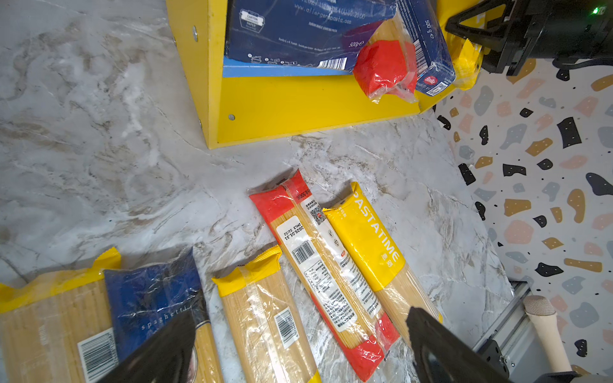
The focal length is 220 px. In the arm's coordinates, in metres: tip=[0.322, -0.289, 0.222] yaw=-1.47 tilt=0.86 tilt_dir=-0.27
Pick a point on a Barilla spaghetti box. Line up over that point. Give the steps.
Barilla spaghetti box: at (316, 33)
Spot straight below the gripper: (238, 297)
Offset right in the picture ≈ 0.019 m
Offset up in the picture ≈ 0.194 m
Picture right, in the arm's axes = (cos(yaw), sin(yaw)) = (cos(-1.47), sin(-1.47)) = (0.101, -0.995)
Picture up, in the arm's axes = (-sin(yaw), cos(yaw)) = (0.995, 0.101)
Move = offset right · picture right + offset up · picture up = 0.019 · (0.101, -0.995) + 0.194 · (0.995, 0.101) = (0.195, 0.001) m
Target = tip + move = (0.322, -0.289) + (0.195, 0.001) = (0.517, -0.288) m
Length of the move = √(0.195² + 0.001²) = 0.195 m
Lined up to begin with (within 0.02 m)? 0.195 ≥ 0.02, so no
